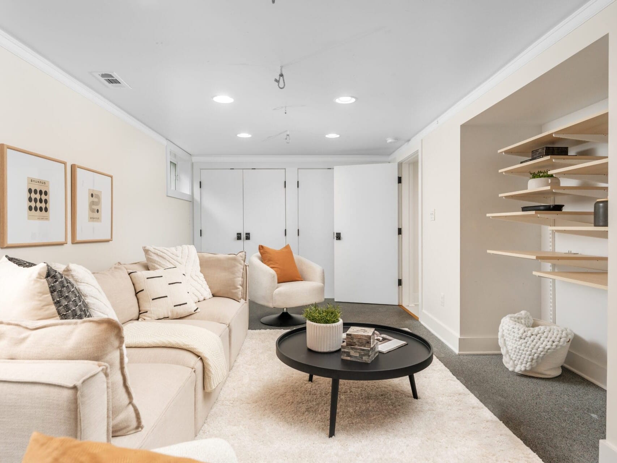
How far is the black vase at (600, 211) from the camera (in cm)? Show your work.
Opposite edges: (601, 199), (600, 226)
Physical size ≈ 12.3 cm
Size in pixels = √((601 - 600)² + (226 - 199)²) = 27 px
Focal length ≈ 380 px
Distance from the camera = focal length × physical size / size in pixels = 380 × 12.3 / 27 = 173.1 cm
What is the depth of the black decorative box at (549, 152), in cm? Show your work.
Opposite edges: (530, 153), (568, 149)
Physical size ≈ 24.4 cm
Size in pixels = √((568 - 530)² + (153 - 149)²) = 38 px
Distance from the camera = focal length × physical size / size in pixels = 380 × 24.4 / 38 = 244.0 cm
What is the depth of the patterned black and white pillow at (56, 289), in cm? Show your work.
Opposite edges: (0, 314), (91, 314)
Physical size ≈ 34.3 cm
Size in pixels = 91 - 0 = 91 px
Distance from the camera = focal length × physical size / size in pixels = 380 × 34.3 / 91 = 143.2 cm
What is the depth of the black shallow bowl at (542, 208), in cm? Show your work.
Opposite edges: (521, 208), (563, 207)
Physical size ≈ 27.0 cm
Size in pixels = √((563 - 521)² + (208 - 207)²) = 42 px
Distance from the camera = focal length × physical size / size in pixels = 380 × 27.0 / 42 = 244.3 cm
